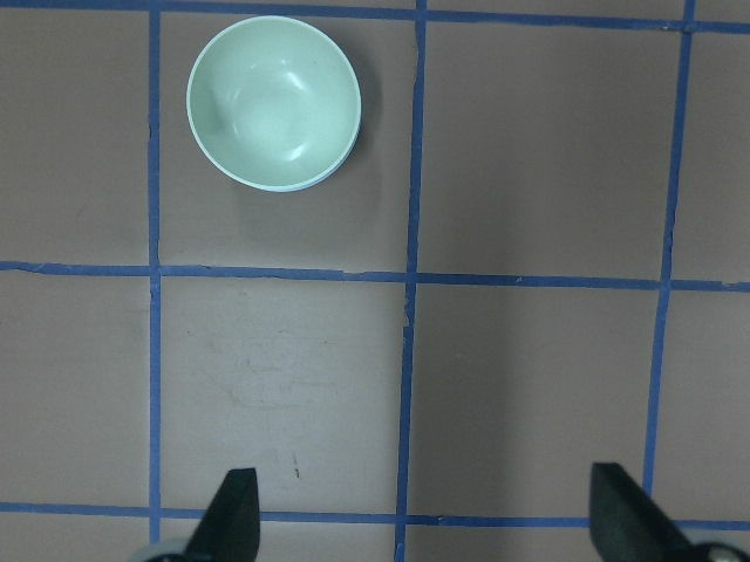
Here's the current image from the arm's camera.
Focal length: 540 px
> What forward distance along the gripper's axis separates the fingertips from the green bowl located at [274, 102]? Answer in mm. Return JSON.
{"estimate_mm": 351}
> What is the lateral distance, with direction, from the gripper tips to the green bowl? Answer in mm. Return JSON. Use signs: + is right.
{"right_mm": -108}
